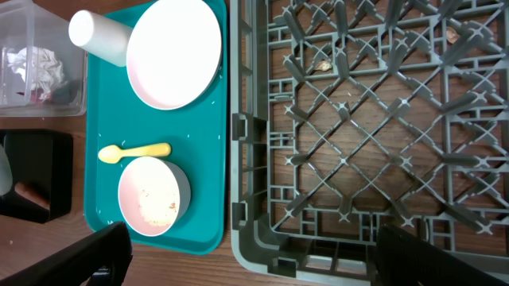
How far from the tips of my gripper is the grey dish rack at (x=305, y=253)? Report lengths in centimeters.
=> 21.9 centimeters
Estimate the distance between the fingertips and the white cup. Report lengths in centimeters.
=> 43.6 centimeters
I'd like the distance from the camera to the teal tray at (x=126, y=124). Report lengths in centimeters.
=> 46.9 centimeters
Must the jaws be moved left so they line up with the yellow spoon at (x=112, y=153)? Return a boolean.
=> true
Is the gap between the fingertips and the small white bowl at (x=149, y=173) smaller than 23 centimeters? Return a boolean.
=> false
From the jaws, how far left or right is the teal tray? Report lengths in centimeters.
=> left 23.2 centimeters
